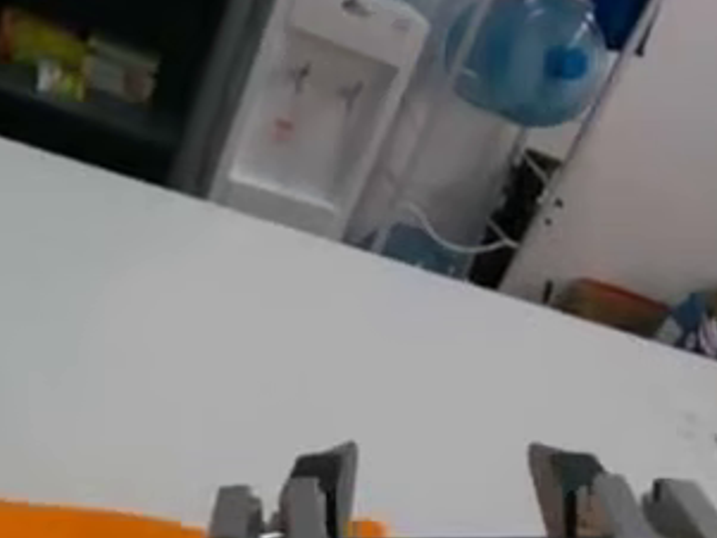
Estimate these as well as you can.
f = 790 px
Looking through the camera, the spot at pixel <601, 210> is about 2.21 m away.
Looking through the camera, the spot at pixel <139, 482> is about 0.35 m away.
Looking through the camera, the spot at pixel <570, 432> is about 0.53 m away.
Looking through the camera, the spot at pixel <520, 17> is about 1.57 m away.
